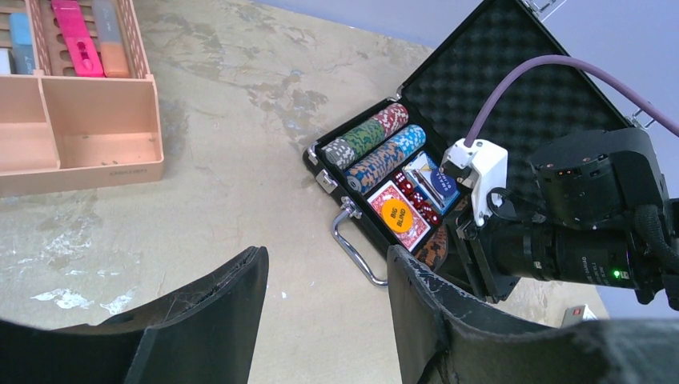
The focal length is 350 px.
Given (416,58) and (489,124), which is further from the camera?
(416,58)

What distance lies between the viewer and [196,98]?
0.435 metres

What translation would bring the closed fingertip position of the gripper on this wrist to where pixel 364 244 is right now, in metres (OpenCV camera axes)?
(0.034, 0.040, 0.310)

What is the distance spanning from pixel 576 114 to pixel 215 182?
0.471m

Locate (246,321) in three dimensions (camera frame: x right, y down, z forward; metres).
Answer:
(-0.033, 0.042, 0.113)

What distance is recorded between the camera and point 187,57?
455mm

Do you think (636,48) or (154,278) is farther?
(636,48)

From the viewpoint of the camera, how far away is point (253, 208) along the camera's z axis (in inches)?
16.07

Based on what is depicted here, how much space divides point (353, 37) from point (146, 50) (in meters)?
0.358

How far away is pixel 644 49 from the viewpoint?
2.035 feet

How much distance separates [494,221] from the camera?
316 mm

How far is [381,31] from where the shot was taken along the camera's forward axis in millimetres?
685

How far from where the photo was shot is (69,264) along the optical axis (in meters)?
0.305

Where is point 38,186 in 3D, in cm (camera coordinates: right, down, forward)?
(-27.5, -0.8, 30.6)

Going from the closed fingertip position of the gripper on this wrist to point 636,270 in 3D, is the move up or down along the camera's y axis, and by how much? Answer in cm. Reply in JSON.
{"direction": "down", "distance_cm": 2.9}

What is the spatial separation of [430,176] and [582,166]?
0.300 m

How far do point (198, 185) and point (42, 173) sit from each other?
0.441ft

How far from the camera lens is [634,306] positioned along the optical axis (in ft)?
2.079

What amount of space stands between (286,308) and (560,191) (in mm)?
285

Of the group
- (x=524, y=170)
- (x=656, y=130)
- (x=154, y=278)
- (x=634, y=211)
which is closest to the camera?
(x=634, y=211)

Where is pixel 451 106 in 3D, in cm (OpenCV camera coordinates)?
(16.7, -13.8, 53.4)

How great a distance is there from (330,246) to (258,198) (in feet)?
0.351

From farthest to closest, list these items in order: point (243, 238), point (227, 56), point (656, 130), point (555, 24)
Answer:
point (555, 24) → point (656, 130) → point (227, 56) → point (243, 238)

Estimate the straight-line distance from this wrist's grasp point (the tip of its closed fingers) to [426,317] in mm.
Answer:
73

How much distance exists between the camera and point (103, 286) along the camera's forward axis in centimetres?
31.0

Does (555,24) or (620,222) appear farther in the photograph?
(555,24)

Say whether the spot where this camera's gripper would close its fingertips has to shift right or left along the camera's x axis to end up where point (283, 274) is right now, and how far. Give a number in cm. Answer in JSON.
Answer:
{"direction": "left", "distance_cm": 6.2}
